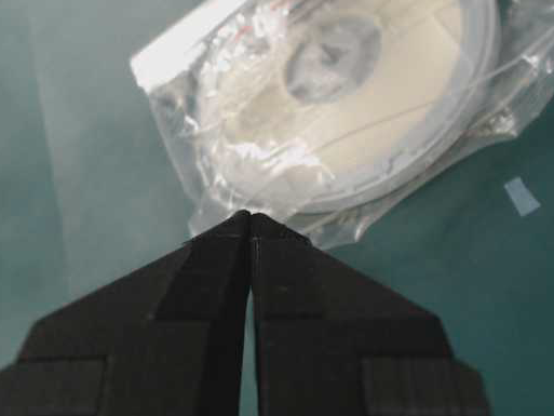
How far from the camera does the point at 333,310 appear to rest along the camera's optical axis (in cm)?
9.1

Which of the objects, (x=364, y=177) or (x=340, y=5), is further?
(x=340, y=5)

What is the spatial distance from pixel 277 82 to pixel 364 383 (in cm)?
33.0

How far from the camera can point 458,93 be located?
33.2 centimetres

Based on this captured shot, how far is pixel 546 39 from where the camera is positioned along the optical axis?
1.058 feet

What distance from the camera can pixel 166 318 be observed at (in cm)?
9.1

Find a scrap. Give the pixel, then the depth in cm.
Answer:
(521, 196), 30.3 cm

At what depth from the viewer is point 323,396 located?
7.7 centimetres

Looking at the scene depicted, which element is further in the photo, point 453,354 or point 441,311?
point 441,311

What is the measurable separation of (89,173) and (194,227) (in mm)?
104

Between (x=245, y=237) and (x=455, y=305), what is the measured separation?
0.605 feet

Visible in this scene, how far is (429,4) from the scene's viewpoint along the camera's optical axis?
14.24 inches

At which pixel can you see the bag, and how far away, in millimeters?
(529, 37), 327 millimeters

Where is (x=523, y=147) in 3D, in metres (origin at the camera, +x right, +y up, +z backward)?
(0.109, 0.027, -0.312)

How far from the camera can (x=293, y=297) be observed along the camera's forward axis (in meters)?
0.096

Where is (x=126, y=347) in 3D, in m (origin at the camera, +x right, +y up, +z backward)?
(-0.018, -0.016, -0.083)

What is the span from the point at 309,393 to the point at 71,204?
39.5cm

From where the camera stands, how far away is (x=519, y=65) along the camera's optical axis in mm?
325

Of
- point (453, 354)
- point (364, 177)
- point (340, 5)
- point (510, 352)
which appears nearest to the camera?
point (453, 354)
